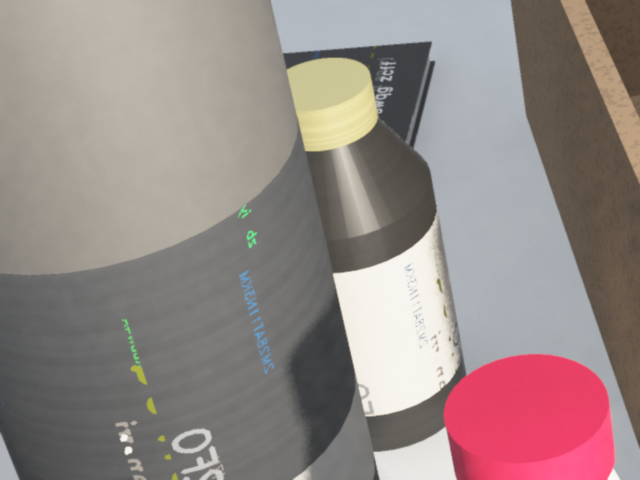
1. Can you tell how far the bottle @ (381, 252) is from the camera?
I'd estimate 45.4 cm.
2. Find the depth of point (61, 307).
I'd estimate 32.9 cm.
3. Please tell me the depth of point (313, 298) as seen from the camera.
Somewhere near 36.1 cm.
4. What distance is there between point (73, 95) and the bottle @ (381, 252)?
That's roughly 16.8 cm.
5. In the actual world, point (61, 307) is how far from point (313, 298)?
I'd say 6.1 cm.
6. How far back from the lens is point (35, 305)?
The depth is 33.0 cm.
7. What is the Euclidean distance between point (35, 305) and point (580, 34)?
About 18.4 cm apart.
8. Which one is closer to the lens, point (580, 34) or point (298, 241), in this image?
It's point (298, 241).
